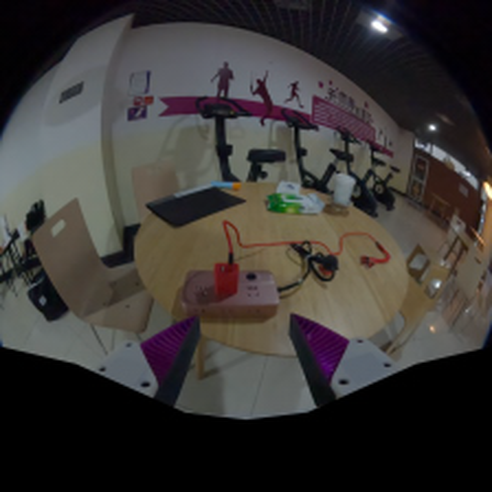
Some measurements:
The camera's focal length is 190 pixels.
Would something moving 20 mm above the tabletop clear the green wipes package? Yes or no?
no
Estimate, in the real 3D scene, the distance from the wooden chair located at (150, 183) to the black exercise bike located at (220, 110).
around 890 mm
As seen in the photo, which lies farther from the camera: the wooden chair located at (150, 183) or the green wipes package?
the wooden chair
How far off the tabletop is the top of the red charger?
around 82 mm
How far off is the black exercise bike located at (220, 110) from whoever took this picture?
around 1387 mm
